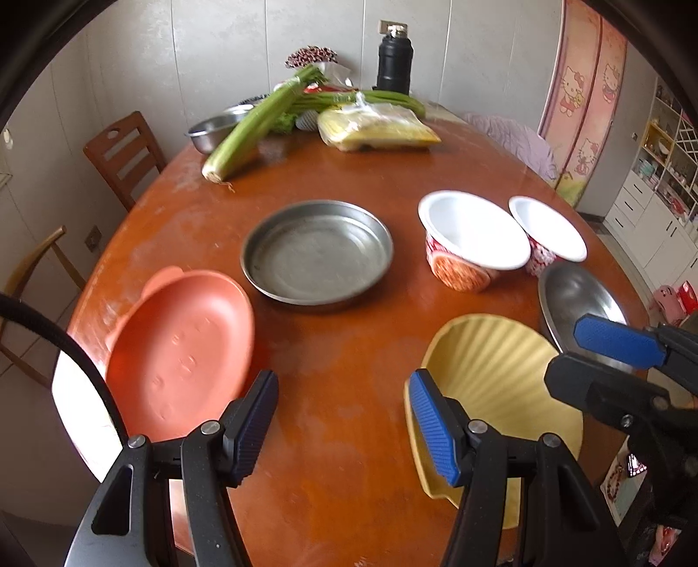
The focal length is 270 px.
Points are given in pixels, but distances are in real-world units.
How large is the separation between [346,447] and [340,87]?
782 mm

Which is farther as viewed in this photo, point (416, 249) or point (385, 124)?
point (385, 124)

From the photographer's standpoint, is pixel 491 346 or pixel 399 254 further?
pixel 399 254

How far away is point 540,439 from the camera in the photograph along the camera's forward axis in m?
0.063

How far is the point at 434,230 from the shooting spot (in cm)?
20.2

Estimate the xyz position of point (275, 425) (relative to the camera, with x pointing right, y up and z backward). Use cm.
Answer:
(-4.8, -8.2, -16.3)

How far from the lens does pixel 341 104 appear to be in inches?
17.96

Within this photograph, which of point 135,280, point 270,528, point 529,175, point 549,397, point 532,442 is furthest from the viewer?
point 529,175

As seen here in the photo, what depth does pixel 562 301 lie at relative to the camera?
0.213 m

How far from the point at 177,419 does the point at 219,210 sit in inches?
10.40

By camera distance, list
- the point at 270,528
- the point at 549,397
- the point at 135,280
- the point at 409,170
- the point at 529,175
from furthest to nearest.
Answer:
the point at 529,175 → the point at 409,170 → the point at 135,280 → the point at 549,397 → the point at 270,528

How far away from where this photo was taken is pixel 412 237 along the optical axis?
27.8 centimetres

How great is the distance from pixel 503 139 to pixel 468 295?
51.75 inches

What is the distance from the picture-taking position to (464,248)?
10.16 inches

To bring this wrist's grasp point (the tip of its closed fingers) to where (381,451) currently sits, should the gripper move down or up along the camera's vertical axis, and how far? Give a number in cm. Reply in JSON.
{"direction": "down", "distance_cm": 6.0}

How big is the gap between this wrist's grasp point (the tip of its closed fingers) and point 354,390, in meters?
0.055

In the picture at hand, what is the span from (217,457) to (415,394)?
0.266ft

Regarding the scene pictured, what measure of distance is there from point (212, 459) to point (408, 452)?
0.132m

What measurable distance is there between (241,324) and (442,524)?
199 mm

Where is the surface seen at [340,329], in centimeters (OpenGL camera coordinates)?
(-0.5, -1.9, -20.9)

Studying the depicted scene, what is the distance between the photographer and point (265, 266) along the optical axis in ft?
0.809

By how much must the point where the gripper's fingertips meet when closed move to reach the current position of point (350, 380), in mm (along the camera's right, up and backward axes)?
(3, -19, -53)

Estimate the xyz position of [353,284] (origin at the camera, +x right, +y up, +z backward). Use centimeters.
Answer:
(0.6, 1.8, -23.4)

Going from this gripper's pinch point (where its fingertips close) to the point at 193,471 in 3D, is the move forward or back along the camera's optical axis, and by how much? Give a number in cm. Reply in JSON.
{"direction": "back", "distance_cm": 7.7}

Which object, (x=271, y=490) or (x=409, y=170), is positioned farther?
(x=409, y=170)

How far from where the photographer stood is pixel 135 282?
238 millimetres

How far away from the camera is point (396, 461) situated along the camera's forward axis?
150mm
